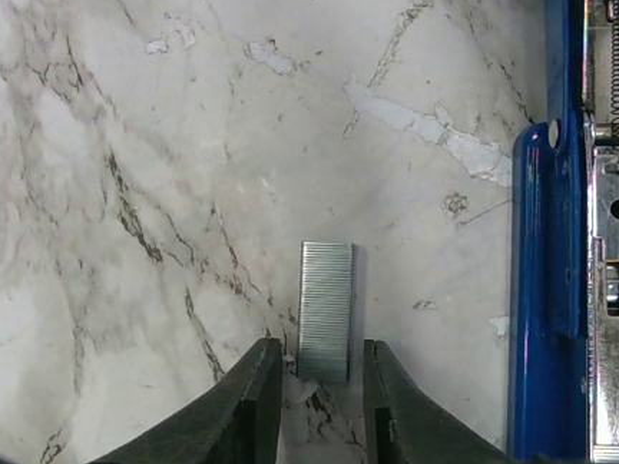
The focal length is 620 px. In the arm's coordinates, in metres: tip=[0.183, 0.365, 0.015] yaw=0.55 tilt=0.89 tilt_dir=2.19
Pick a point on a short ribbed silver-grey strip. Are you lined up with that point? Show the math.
Short ribbed silver-grey strip: at (328, 259)
Where the gripper would land, going straight down: (327, 351)
Gap right in the picture: about 0.001 m
Gap up in the picture: about 0.023 m
Picture right, in the arm's axes = (cos(yaw), sin(yaw)) = (cos(0.55), sin(0.55)) = (0.853, 0.523)
Picture up, in the arm's axes = (-sin(yaw), cos(yaw)) = (-0.523, 0.853)
Move = gap right * picture right + gap up * picture up = 0.001 * (0.853, 0.523) + 0.023 * (-0.523, 0.853) = (-0.011, 0.020) m
Goal = tip + move = (0.183, 0.365) + (-0.011, 0.020) = (0.172, 0.385) m
Distance to move = sqrt((-0.011)^2 + 0.020^2) = 0.023 m
Lined up (within 0.02 m)? 0.023 >= 0.02, so no
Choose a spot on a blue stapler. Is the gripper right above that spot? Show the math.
Blue stapler: at (595, 328)
Where the gripper would land, going straight down: (327, 351)
Gap right in the picture: about 0.056 m
Gap up in the picture: about 0.008 m
Picture right, in the arm's axes = (cos(yaw), sin(yaw)) = (cos(0.55), sin(0.55)) = (0.853, 0.523)
Picture up, in the arm's axes = (-sin(yaw), cos(yaw)) = (-0.523, 0.853)
Move = gap right * picture right + gap up * picture up = 0.056 * (0.853, 0.523) + 0.008 * (-0.523, 0.853) = (0.044, 0.036) m
Goal = tip + move = (0.183, 0.365) + (0.044, 0.036) = (0.227, 0.401) m
Distance to move = sqrt(0.044^2 + 0.036^2) = 0.057 m
Lined up (within 0.02 m)? 0.057 >= 0.02, so no
